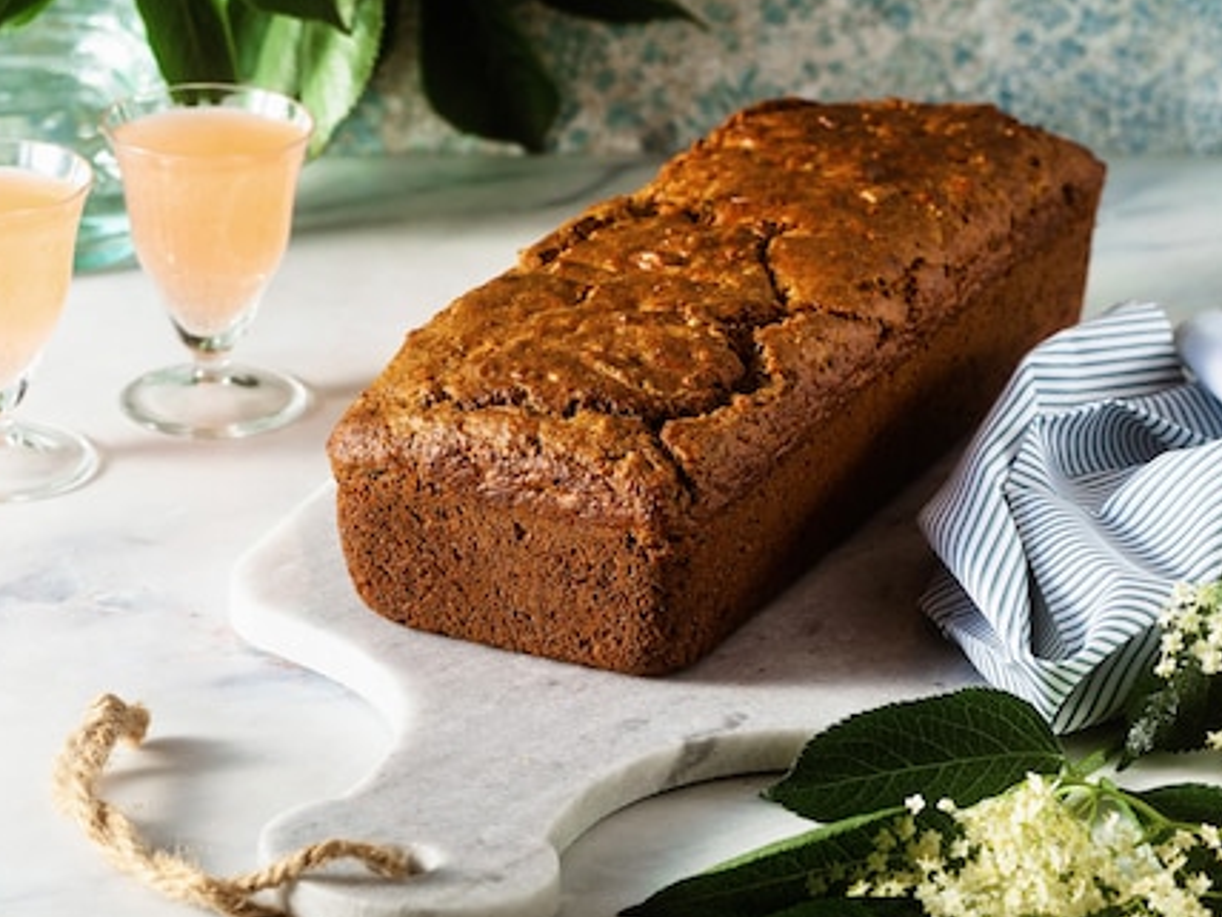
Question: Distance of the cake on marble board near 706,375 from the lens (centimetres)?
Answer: around 110.2 centimeters

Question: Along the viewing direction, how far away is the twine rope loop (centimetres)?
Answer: around 98.1 centimeters

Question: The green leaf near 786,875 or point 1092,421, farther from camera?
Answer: point 1092,421

